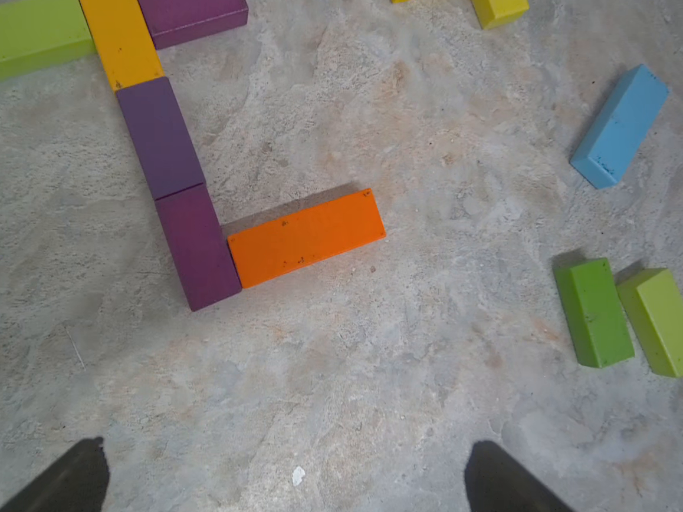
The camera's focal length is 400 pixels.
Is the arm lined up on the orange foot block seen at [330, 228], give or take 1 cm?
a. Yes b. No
b
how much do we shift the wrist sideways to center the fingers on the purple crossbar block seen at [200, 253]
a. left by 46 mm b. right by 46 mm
a
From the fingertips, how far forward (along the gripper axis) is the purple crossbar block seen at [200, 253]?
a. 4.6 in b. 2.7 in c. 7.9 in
a
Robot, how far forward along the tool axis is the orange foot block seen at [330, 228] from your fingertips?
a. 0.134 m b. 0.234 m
a
